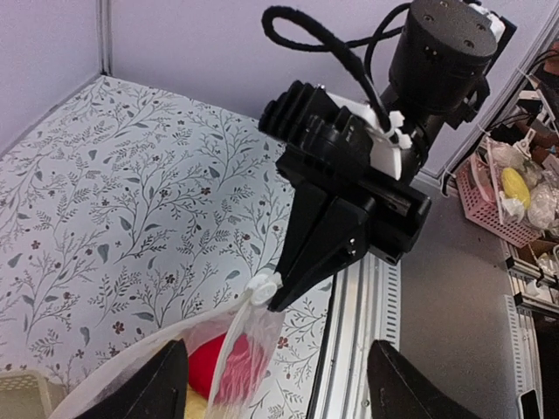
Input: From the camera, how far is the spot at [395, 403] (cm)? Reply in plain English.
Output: The estimated depth of the spot at [395, 403] from the camera is 7 cm.
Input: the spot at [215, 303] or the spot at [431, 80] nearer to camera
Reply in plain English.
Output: In the comparison between the spot at [215, 303] and the spot at [431, 80], the closer to the camera is the spot at [431, 80].
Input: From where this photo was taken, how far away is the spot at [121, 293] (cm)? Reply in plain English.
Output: The spot at [121, 293] appears at a camera distance of 37 cm.
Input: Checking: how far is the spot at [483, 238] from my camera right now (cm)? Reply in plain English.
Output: Measured from the camera, the spot at [483, 238] is 66 cm away.
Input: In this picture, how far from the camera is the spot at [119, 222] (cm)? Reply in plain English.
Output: The distance from the camera to the spot at [119, 222] is 44 cm.
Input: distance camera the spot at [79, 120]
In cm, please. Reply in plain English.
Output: Along the camera's viewing axis, the spot at [79, 120] is 56 cm out.
